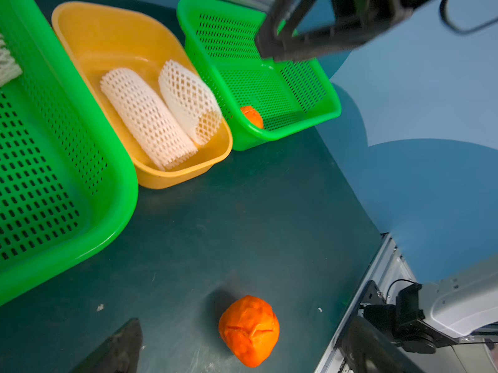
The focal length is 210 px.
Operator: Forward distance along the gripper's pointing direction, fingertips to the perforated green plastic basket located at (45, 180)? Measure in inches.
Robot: 5.9 inches
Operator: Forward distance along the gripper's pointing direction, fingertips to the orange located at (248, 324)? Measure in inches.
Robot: 3.8 inches
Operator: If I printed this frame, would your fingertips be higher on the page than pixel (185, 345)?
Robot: Yes
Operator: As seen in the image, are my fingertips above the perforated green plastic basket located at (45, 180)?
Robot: No
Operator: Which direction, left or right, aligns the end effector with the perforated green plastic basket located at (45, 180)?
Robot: Left
